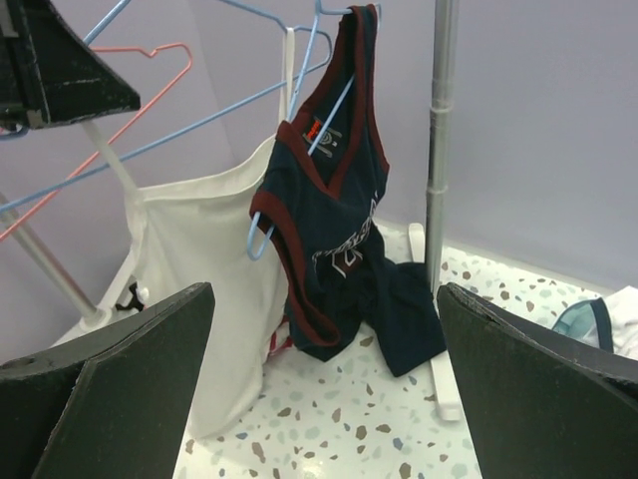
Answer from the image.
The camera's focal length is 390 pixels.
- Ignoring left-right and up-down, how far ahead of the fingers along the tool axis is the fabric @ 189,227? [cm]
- Approx. 17.5 cm.
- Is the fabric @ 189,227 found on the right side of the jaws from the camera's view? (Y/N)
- N.
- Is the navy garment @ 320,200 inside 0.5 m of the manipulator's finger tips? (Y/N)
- Y.
